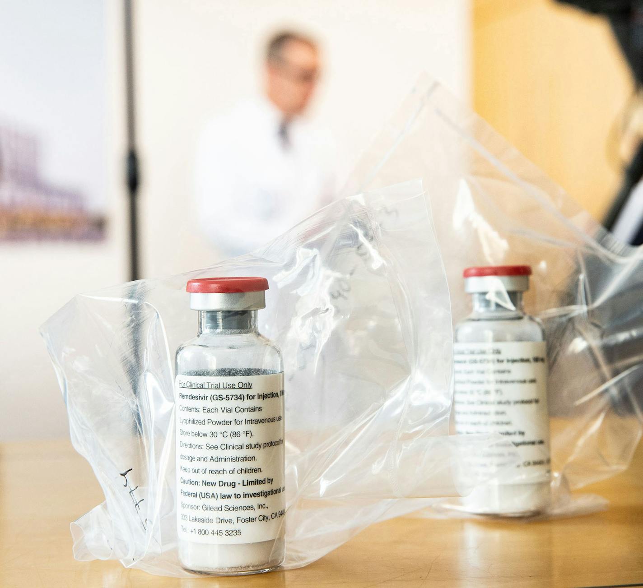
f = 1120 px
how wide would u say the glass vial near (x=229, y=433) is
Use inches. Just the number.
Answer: 1.1
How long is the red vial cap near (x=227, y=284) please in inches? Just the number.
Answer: 0.9
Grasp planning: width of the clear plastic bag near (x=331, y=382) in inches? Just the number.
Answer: 4.6
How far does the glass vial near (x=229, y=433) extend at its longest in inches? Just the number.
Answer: 3.2
